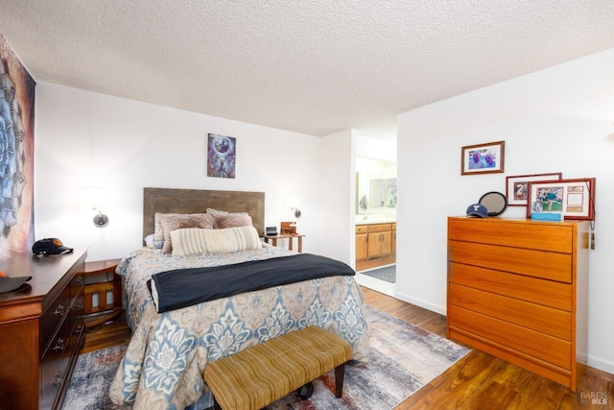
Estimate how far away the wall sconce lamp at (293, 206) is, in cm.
427.3
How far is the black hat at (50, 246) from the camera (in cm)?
205.9
